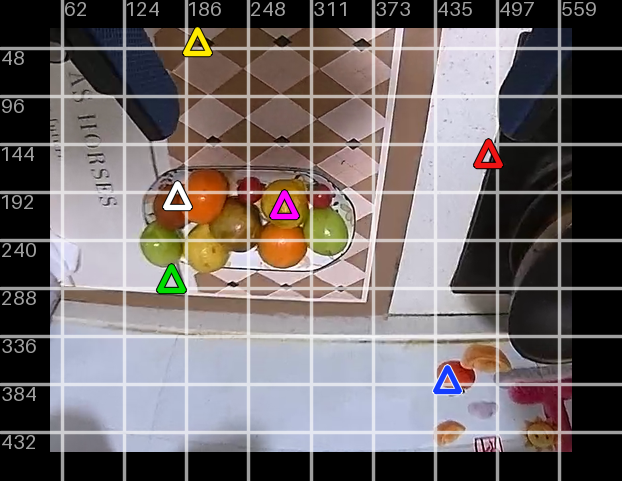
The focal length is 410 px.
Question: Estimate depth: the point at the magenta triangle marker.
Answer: roughly 454 mm

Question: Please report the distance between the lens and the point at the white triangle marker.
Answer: roughly 470 mm

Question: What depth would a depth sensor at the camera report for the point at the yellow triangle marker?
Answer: roughly 394 mm

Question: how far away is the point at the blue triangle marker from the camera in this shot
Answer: roughly 567 mm

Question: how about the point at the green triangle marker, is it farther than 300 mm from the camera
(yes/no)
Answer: yes

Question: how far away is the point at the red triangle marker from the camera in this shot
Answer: roughly 463 mm

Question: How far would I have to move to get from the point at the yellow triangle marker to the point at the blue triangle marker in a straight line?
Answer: roughly 570 mm

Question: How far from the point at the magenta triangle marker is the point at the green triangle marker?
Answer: roughly 274 mm

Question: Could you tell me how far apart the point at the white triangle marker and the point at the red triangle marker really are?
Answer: roughly 386 mm

